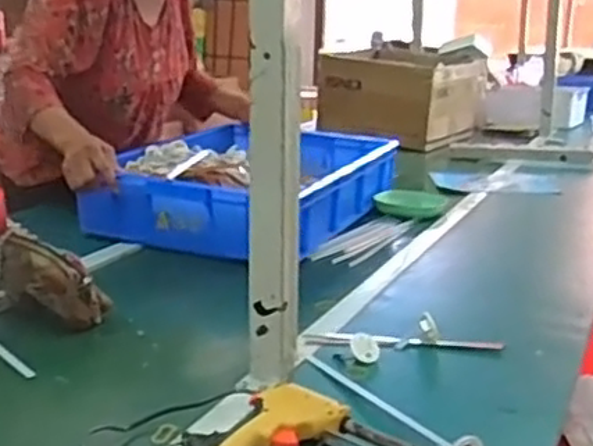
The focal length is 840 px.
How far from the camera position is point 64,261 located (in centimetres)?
107.4

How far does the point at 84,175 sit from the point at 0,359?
19.42 inches

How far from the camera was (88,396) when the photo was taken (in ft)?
3.102

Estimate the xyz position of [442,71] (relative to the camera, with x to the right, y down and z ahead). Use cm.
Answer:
(44.5, -46.0, 253.4)

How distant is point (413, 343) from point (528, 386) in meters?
0.163

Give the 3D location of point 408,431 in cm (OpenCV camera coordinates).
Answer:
(11.5, 21.1, 84.3)

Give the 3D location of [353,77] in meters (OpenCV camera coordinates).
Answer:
(0.184, -0.463, 2.670)

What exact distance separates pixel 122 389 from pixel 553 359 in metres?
0.518

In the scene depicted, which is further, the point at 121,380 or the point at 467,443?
the point at 121,380

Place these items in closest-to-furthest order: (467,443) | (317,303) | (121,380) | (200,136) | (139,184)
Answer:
1. (467,443)
2. (121,380)
3. (317,303)
4. (139,184)
5. (200,136)

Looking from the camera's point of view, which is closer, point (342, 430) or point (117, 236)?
point (342, 430)

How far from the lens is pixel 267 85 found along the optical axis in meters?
0.876

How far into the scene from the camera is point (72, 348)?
1.076 meters

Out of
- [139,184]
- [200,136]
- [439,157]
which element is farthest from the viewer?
[439,157]

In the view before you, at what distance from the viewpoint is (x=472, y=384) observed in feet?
3.247

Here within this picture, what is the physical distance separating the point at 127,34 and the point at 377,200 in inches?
24.63

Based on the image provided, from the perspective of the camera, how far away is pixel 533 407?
0.915 metres

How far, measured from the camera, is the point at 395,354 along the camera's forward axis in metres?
1.050

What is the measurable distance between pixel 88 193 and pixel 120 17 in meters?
0.452

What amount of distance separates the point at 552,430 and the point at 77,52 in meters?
1.199

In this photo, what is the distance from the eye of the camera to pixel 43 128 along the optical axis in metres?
1.564

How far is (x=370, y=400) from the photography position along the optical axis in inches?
35.34

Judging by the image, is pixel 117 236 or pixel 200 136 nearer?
pixel 117 236
